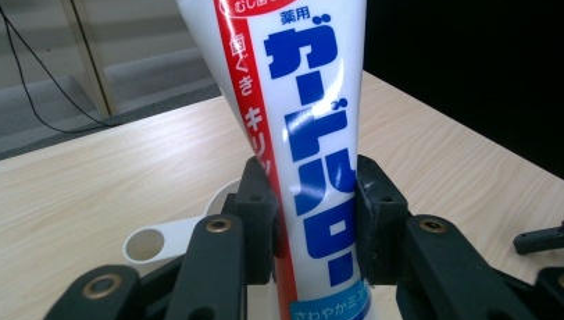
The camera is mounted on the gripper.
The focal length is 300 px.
From where the picture was taken, the spot at (84, 226) is about 11 inches away.
The tube seen at (313, 152) appears at a camera distance of 3 inches.
The distance separating the spot at (439, 167) and the tube seen at (313, 152) is roughly 14 inches.
